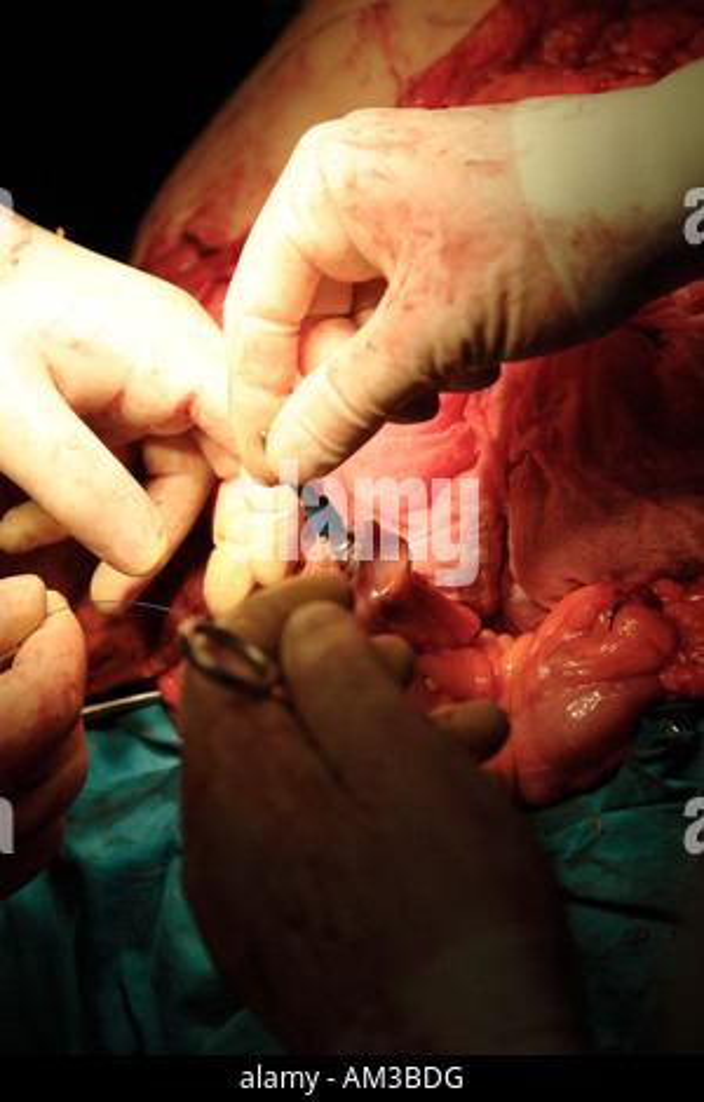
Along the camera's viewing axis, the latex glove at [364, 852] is 35 centimetres out.
